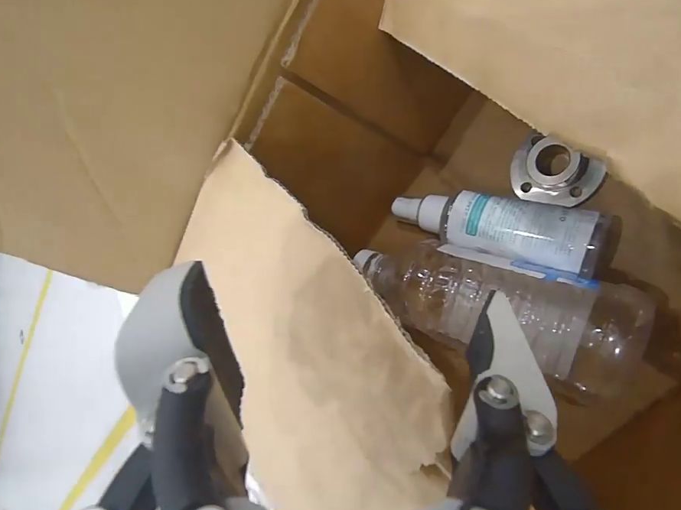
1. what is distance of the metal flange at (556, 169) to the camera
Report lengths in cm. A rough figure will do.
Its depth is about 23 centimetres.
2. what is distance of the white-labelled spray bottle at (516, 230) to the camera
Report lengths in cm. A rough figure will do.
Its depth is about 22 centimetres.
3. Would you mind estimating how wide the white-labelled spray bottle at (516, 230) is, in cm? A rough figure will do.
Maybe 4 centimetres.
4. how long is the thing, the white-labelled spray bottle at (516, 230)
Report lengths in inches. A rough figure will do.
around 6 inches
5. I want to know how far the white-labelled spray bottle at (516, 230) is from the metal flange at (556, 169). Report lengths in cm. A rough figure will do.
Straight line: 6 centimetres.
